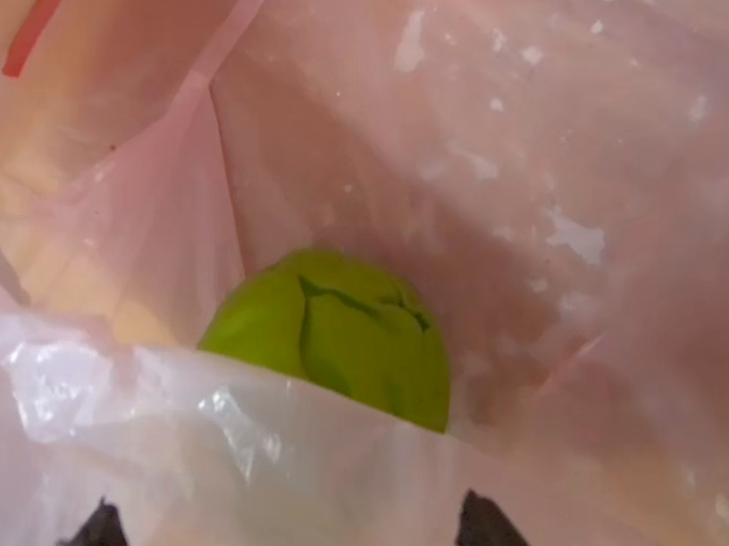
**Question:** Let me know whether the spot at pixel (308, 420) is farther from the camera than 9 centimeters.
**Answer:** yep

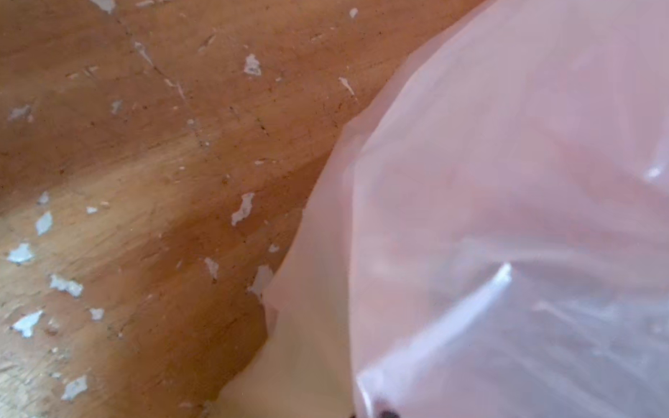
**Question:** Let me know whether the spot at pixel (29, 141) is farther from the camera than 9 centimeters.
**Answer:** yep

